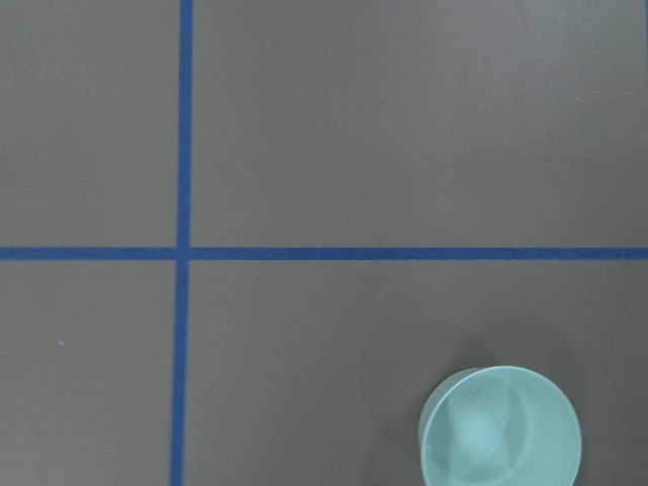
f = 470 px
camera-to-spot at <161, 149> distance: 0.36 m
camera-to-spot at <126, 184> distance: 0.36 m
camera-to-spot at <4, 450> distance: 0.34 m
